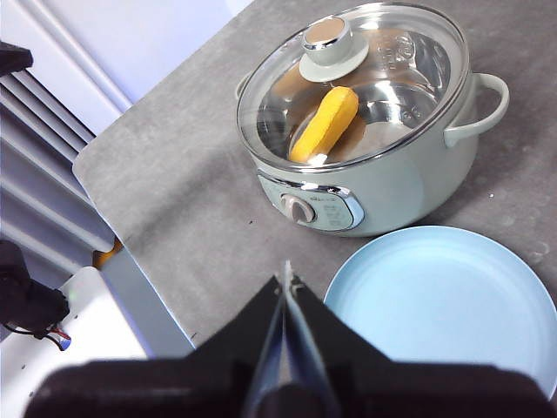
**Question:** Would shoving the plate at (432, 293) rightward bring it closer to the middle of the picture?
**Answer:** no

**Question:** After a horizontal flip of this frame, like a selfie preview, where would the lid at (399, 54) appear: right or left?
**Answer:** left

